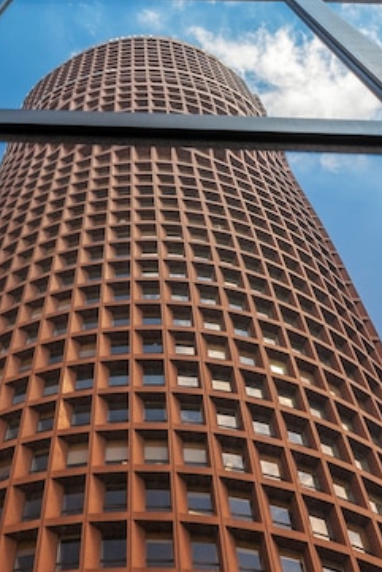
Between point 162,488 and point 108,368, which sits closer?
point 162,488

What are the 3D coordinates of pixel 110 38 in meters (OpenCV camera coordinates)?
(-0.50, -1.52, 3.60)

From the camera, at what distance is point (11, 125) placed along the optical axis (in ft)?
7.73

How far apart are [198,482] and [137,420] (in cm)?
370

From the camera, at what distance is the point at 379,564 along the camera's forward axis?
22.2 m

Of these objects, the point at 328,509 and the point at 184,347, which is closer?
the point at 328,509

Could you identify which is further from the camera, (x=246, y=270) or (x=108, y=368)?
(x=246, y=270)

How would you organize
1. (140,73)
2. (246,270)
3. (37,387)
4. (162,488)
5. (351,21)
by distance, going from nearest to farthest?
(351,21), (162,488), (37,387), (246,270), (140,73)

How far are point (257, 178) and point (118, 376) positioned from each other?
2587 cm

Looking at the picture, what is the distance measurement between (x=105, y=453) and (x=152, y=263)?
43.6 feet

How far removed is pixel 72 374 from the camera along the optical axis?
27.2 m

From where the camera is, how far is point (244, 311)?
3216 cm

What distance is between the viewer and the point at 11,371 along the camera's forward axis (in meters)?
28.3

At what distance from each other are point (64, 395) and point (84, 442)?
2715mm

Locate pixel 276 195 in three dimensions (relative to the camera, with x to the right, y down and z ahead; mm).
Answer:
(6435, -6875, 45832)

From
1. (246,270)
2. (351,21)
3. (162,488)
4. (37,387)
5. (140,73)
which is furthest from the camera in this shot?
(140,73)

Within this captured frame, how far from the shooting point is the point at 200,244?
36.1 metres

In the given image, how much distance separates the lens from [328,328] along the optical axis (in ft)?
113

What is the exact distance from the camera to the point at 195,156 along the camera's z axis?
131ft

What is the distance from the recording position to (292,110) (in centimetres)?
262

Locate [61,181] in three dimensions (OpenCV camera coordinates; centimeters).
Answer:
(-1001, -804, 4497)

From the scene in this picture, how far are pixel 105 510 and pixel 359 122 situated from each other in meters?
20.9

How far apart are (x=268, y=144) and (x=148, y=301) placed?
2859cm
